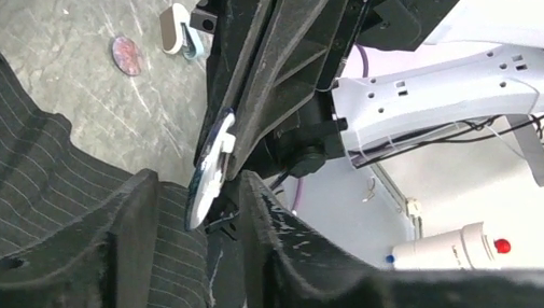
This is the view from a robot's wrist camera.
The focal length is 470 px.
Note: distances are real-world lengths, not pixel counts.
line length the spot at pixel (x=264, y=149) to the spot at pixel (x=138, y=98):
5.9 inches
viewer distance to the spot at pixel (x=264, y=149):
20.6 inches
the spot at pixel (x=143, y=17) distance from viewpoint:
20.9 inches
